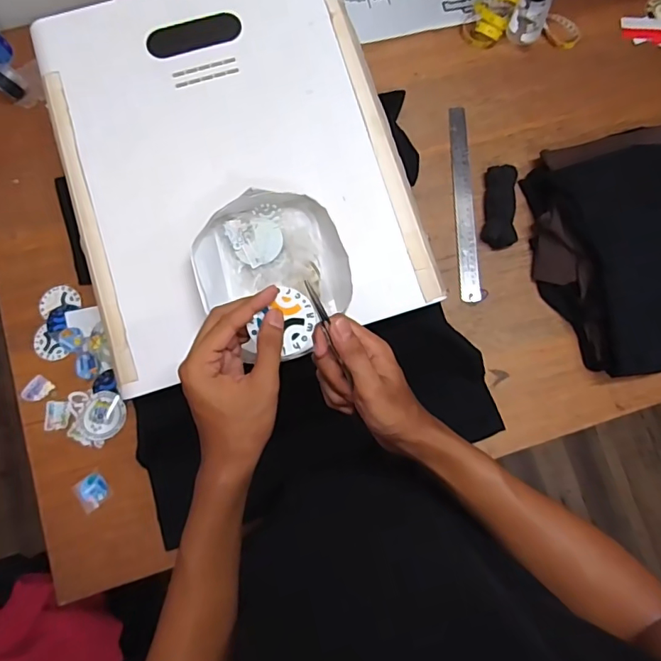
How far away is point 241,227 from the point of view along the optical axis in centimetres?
56.9

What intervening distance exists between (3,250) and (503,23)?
34.37 inches

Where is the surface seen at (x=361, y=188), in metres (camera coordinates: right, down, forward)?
(0.038, -0.176, 0.588)

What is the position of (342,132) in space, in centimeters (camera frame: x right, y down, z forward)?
(1.5, -25.0, 59.4)

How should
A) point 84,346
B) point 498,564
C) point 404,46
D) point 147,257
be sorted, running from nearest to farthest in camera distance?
point 498,564
point 147,257
point 84,346
point 404,46

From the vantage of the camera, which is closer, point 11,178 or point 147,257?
point 147,257

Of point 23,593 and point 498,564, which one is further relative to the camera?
point 23,593

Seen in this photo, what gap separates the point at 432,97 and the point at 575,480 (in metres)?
1.206

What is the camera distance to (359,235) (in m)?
0.589

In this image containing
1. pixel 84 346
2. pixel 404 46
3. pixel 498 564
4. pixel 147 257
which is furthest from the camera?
pixel 404 46

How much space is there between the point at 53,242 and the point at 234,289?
385 millimetres

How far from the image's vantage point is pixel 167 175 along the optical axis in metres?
0.595

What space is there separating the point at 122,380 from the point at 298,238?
262 mm

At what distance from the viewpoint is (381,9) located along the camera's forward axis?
799 millimetres

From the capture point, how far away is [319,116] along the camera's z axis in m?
0.595

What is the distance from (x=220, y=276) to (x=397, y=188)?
24.3cm

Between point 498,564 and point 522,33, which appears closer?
point 498,564

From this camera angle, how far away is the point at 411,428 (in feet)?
1.379

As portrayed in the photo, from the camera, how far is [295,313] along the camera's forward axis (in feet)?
1.361

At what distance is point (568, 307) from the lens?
730 mm

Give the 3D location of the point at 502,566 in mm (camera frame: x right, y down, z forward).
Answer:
(141, 193, 416)

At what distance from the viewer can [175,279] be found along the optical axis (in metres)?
0.583

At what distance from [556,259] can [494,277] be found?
0.304 feet
